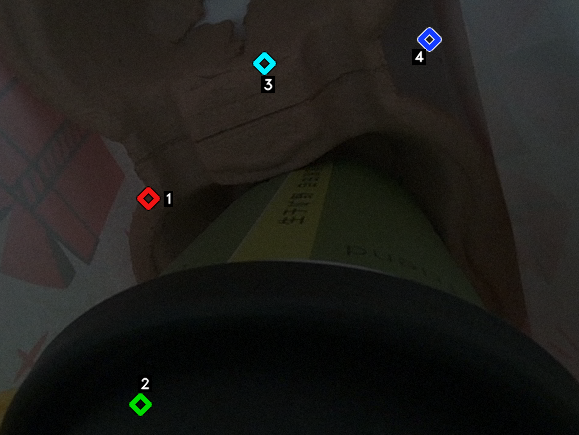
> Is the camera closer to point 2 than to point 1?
Yes
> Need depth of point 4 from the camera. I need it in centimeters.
14.8
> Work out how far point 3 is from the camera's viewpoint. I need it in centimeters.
13.9
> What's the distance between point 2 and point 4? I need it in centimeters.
13.4
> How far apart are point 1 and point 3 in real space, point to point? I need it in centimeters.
5.8
